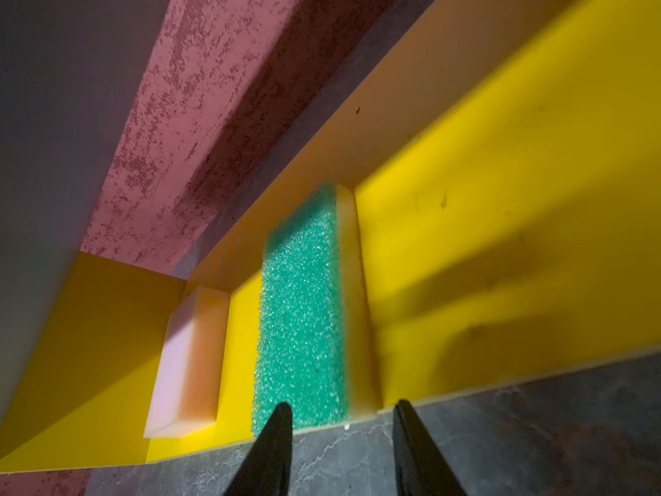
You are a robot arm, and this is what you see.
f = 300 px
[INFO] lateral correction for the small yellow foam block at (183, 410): Left
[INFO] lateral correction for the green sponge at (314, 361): 0.9 cm left
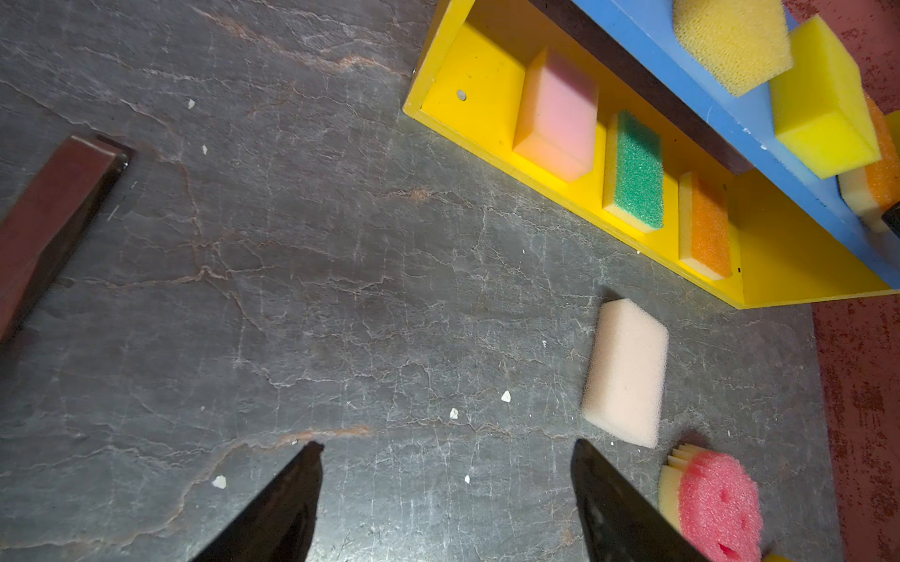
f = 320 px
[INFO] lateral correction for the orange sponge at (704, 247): Right
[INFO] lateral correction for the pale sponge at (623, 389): 15.9 cm right
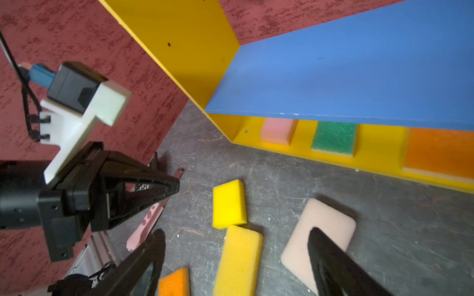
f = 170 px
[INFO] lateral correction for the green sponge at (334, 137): Right
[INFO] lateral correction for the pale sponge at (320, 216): 14.2 cm right
